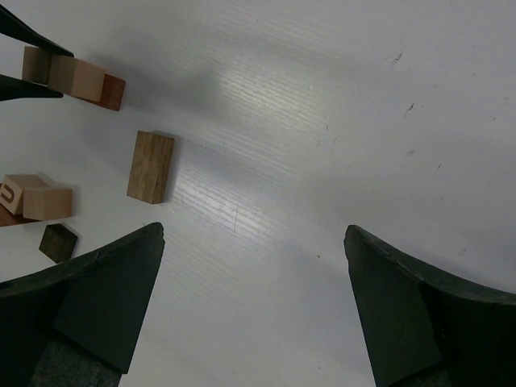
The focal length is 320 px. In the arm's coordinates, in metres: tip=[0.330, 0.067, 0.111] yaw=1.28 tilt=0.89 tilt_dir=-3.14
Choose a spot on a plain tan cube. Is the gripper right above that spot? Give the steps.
Plain tan cube: at (49, 203)
Spot straight below the gripper: (302, 212)
Gap right in the picture ≈ -0.242 m
Gap up in the picture ≈ 0.003 m
Picture right, in the arm's axes = (cos(yaw), sin(yaw)) = (cos(1.28), sin(1.28)) = (0.287, 0.958)
Picture up, in the arm's axes = (-sin(yaw), cos(yaw)) = (-0.958, 0.287)
Move = gap right * picture right + gap up * picture up = -0.242 * (0.287, 0.958) + 0.003 * (-0.958, 0.287) = (-0.072, -0.231) m
New position = tip + move = (0.330, 0.067) + (-0.072, -0.231) = (0.258, -0.164) m
Length of the move = sqrt((-0.072)^2 + (-0.231)^2) = 0.242 m
Lined up (within 0.02 m)? 0.242 >= 0.02, so no
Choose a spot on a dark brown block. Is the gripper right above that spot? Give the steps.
Dark brown block: at (58, 242)
Spot straight below the gripper: (302, 212)
Gap right in the picture ≈ -0.245 m
Gap up in the picture ≈ -0.037 m
Picture right, in the arm's axes = (cos(yaw), sin(yaw)) = (cos(1.28), sin(1.28)) = (0.287, 0.958)
Picture up, in the arm's axes = (-sin(yaw), cos(yaw)) = (-0.958, 0.287)
Move = gap right * picture right + gap up * picture up = -0.245 * (0.287, 0.958) + (-0.037) * (-0.958, 0.287) = (-0.035, -0.245) m
New position = tip + move = (0.330, 0.067) + (-0.035, -0.245) = (0.295, -0.178) m
Length of the move = sqrt((-0.035)^2 + (-0.245)^2) = 0.247 m
Lined up (within 0.02 m)? 0.247 >= 0.02, so no
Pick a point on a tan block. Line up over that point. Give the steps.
Tan block: at (36, 58)
Spot straight below the gripper: (302, 212)
Gap right in the picture ≈ -0.217 m
Gap up in the picture ≈ 0.127 m
Picture right, in the arm's axes = (cos(yaw), sin(yaw)) = (cos(1.28), sin(1.28)) = (0.287, 0.958)
Picture up, in the arm's axes = (-sin(yaw), cos(yaw)) = (-0.958, 0.287)
Move = gap right * picture right + gap up * picture up = -0.217 * (0.287, 0.958) + 0.127 * (-0.958, 0.287) = (-0.184, -0.171) m
New position = tip + move = (0.330, 0.067) + (-0.184, -0.171) = (0.146, -0.104) m
Length of the move = sqrt((-0.184)^2 + (-0.171)^2) = 0.251 m
Lined up to begin with (within 0.02 m)? 0.251 >= 0.02, so no
